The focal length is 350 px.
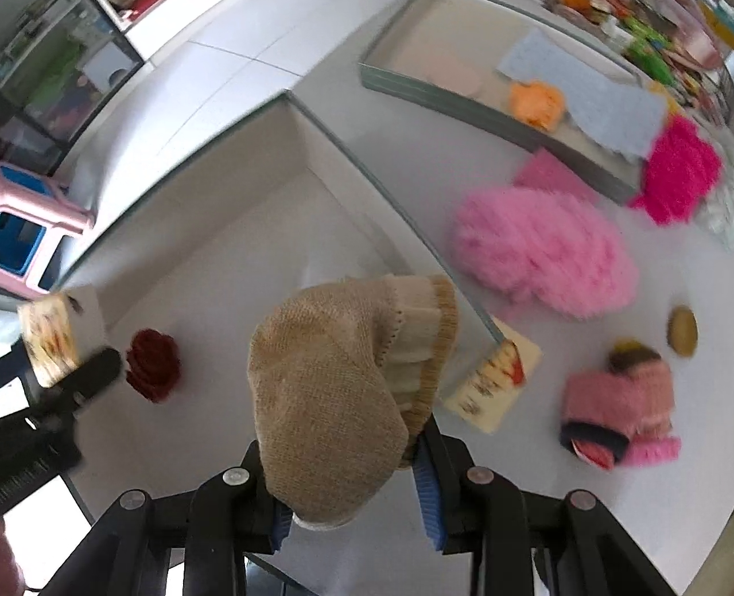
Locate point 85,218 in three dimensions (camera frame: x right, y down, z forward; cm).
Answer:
(-93.4, -28.6, 88.0)

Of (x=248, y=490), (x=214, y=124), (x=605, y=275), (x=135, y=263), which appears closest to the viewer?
(x=248, y=490)

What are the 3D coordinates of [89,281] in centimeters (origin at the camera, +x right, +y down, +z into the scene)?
(-20.2, -1.6, 20.0)

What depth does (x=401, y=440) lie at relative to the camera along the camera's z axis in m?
0.081

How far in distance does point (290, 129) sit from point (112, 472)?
29.0 cm

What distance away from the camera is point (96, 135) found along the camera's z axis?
0.991 m

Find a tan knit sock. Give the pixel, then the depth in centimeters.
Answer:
(331,393), 7.7 centimeters

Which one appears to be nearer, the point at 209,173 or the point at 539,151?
the point at 209,173

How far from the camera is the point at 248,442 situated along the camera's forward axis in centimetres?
25.1

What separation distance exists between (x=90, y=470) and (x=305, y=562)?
0.619 feet

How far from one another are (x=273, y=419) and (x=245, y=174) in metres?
0.217

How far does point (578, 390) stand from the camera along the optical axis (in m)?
0.235

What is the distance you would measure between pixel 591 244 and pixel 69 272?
1.154ft

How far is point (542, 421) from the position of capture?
250 millimetres

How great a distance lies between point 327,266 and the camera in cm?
27.5

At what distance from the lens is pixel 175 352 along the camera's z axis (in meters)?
0.252

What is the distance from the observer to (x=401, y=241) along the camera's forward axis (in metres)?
0.217

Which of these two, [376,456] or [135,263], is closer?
[376,456]
